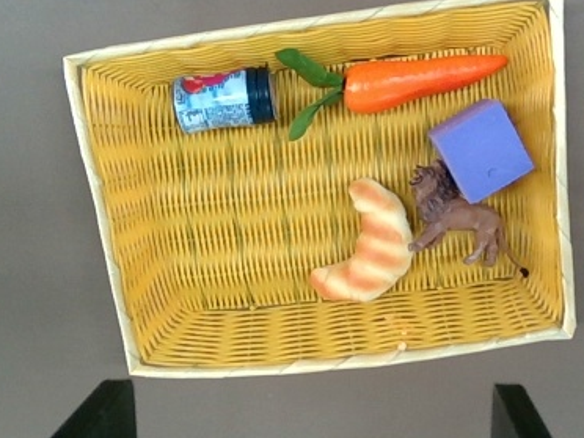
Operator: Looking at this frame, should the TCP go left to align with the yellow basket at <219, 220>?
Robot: yes
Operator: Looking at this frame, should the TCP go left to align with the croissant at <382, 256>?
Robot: no
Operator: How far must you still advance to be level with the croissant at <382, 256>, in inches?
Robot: about 14.1 in
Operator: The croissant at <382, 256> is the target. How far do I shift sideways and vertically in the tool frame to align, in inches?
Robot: right: 1.3 in, then down: 2.0 in
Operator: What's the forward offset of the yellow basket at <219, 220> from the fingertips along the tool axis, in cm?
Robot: about 39.3 cm
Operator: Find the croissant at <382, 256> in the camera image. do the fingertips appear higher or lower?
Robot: lower
